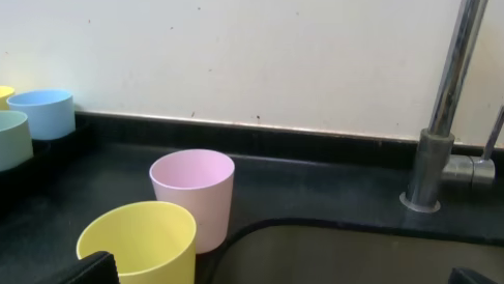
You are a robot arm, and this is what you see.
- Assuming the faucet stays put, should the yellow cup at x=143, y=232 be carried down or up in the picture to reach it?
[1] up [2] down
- 1
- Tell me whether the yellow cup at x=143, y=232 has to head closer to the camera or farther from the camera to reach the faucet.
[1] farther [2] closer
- 1
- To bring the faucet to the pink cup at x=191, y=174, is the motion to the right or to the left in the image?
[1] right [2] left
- 2
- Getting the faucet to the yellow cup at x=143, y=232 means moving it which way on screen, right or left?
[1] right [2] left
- 2
